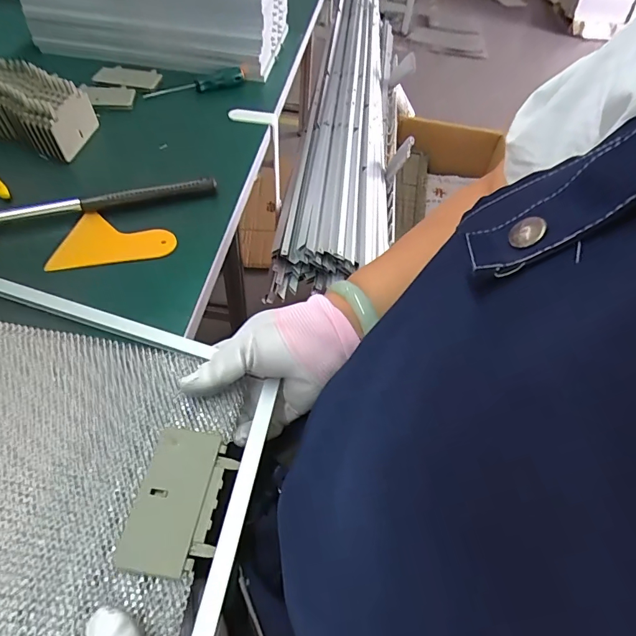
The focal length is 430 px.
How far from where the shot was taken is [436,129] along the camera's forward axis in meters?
1.011

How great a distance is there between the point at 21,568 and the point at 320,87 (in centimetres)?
88.4

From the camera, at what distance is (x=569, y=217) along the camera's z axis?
159mm

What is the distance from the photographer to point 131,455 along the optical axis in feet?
0.940

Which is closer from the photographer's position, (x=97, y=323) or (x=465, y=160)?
(x=97, y=323)

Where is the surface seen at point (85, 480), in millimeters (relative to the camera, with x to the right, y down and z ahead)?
(-148, 103, 275)

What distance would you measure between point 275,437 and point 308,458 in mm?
95

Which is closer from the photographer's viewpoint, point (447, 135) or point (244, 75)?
point (244, 75)

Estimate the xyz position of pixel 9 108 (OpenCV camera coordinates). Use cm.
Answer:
(-33.2, -22.6, 46.4)

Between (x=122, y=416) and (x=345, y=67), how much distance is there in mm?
872

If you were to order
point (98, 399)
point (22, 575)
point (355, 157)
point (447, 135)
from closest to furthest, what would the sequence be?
point (22, 575), point (98, 399), point (355, 157), point (447, 135)

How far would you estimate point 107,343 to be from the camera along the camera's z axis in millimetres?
332

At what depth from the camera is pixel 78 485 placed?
273mm

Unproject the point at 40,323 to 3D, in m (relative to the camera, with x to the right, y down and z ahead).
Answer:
(-0.231, 0.004, 0.359)

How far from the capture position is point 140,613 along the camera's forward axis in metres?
0.237

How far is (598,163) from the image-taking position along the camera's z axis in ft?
0.522

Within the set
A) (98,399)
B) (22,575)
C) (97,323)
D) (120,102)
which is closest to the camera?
(22,575)

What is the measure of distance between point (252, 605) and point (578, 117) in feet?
1.077

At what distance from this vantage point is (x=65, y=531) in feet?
0.845

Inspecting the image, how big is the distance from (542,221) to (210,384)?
0.750 ft

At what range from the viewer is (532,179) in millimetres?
204

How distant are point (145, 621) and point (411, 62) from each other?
1.053m

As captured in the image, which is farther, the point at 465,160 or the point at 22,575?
the point at 465,160
